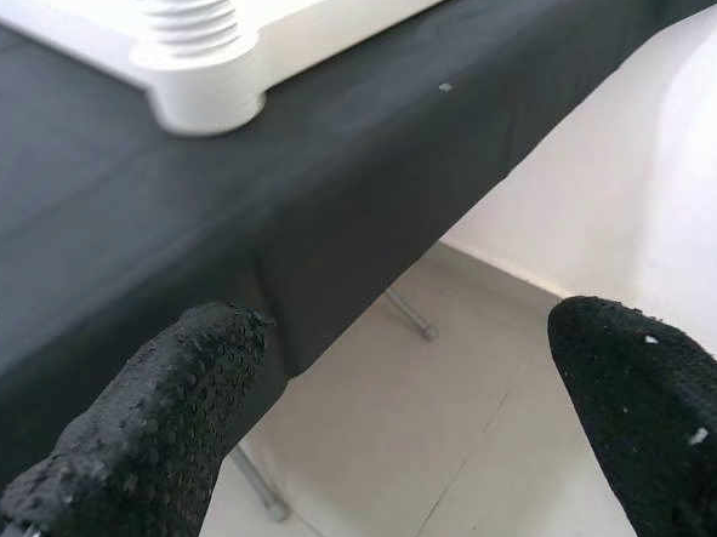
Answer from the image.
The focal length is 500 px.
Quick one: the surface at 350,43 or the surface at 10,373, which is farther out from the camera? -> The surface at 350,43, it's more distant.
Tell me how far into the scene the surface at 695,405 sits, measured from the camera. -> About 2.4 in.
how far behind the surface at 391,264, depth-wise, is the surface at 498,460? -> The gap is 23.0 in.
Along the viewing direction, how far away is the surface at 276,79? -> It's roughly 10.8 in from the lens.
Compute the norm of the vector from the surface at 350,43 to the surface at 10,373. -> Roughly 10.0 in.
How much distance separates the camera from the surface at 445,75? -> Around 11.5 in.
